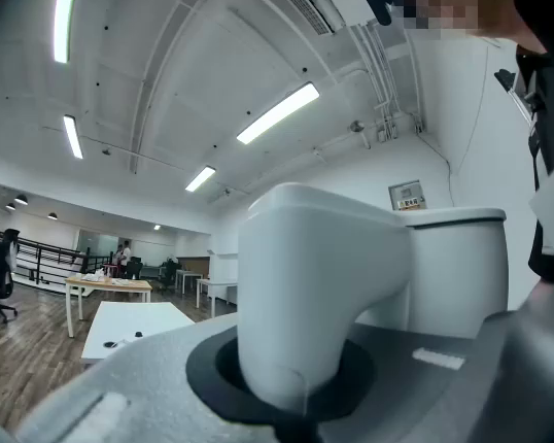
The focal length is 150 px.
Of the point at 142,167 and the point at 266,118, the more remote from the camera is the point at 142,167.
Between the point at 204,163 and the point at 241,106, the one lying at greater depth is the point at 204,163.
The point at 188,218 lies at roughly 13.7 feet from the camera.
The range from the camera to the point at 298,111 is 6.5 feet.
